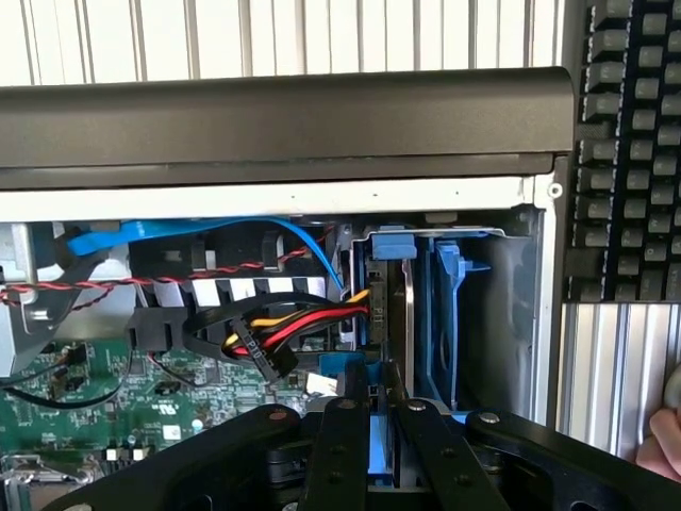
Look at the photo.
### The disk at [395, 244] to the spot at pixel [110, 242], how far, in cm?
The estimated distance from the spot at pixel [110, 242] to the disk at [395, 244] is 11.0 cm.

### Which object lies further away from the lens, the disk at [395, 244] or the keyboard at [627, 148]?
Comparing how far the disk at [395, 244] and the keyboard at [627, 148] are from the camera, the farther is the keyboard.

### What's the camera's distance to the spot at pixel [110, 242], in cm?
Relative to the camera, the spot at pixel [110, 242] sits at a depth of 16.2 cm.

